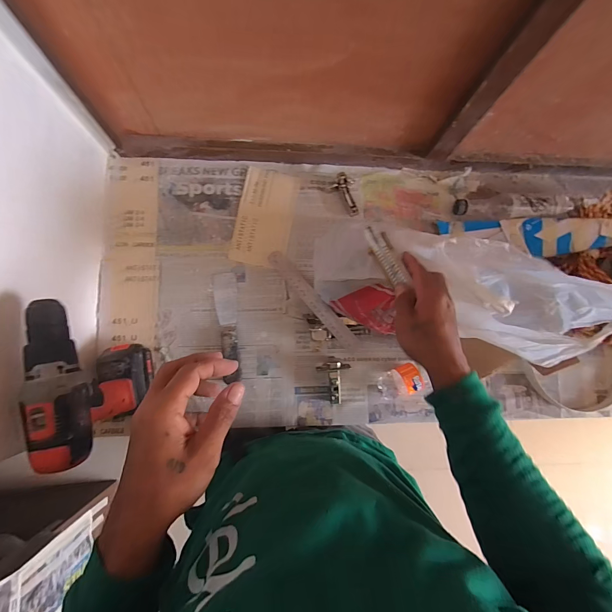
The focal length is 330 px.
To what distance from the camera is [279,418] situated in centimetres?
58.0

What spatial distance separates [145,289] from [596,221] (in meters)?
0.833

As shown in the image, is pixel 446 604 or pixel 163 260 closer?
pixel 446 604

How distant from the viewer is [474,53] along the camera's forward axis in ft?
1.361

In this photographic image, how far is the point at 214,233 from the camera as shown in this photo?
610 mm

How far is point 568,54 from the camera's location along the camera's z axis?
42.4cm

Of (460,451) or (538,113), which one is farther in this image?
(538,113)

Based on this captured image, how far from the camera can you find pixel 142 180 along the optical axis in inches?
23.85

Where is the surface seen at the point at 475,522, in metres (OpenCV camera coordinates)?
(0.181, 0.231, 0.347)

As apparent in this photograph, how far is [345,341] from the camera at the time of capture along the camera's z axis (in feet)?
1.829

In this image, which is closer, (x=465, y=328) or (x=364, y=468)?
(x=364, y=468)

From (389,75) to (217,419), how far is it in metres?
0.489

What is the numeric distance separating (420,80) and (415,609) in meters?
0.573

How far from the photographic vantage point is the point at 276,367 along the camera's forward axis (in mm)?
590

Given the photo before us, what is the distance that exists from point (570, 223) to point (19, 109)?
0.876m

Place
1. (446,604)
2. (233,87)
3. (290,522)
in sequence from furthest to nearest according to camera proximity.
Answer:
1. (233,87)
2. (290,522)
3. (446,604)

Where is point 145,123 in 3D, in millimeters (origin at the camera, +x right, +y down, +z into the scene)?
(-273, -310, 553)

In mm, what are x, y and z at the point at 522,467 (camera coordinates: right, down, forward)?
(219, 164, 330)

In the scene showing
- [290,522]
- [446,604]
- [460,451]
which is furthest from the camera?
[460,451]

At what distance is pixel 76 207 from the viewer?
0.517 meters

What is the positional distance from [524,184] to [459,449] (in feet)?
1.968

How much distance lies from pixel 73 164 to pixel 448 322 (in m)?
0.587

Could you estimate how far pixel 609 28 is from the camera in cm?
39.2
